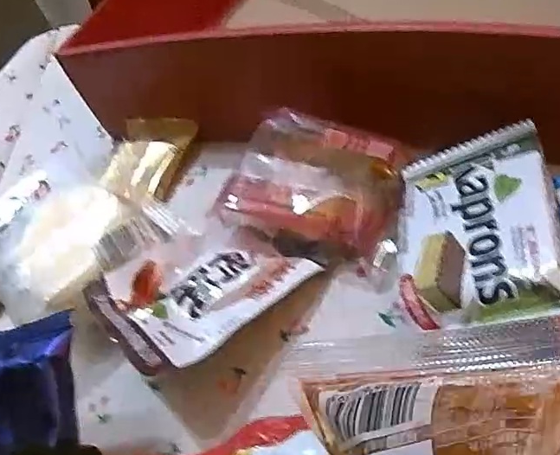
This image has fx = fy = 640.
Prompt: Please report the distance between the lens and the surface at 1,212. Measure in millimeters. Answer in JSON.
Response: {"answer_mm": 349}

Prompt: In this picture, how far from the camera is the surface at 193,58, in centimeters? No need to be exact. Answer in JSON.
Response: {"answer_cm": 30}

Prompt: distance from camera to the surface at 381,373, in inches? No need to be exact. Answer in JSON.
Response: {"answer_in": 6}

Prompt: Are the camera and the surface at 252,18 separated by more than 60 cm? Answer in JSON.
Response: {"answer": false}

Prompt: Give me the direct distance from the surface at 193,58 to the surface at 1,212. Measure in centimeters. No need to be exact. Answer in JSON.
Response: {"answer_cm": 14}

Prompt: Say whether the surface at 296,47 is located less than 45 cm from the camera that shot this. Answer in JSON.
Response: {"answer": true}

